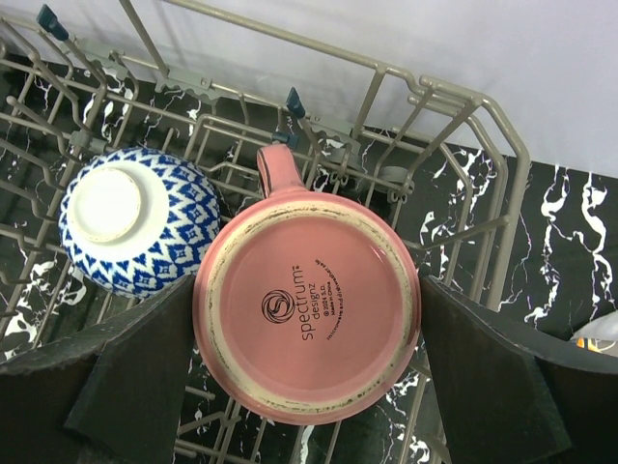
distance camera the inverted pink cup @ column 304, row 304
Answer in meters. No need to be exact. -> about 0.14 meters
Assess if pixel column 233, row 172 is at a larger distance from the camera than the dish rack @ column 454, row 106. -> yes
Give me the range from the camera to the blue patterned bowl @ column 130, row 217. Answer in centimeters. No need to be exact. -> about 24 centimeters
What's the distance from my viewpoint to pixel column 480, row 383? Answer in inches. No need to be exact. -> about 4 inches
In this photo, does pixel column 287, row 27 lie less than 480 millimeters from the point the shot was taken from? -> yes
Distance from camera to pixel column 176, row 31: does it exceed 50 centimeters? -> no
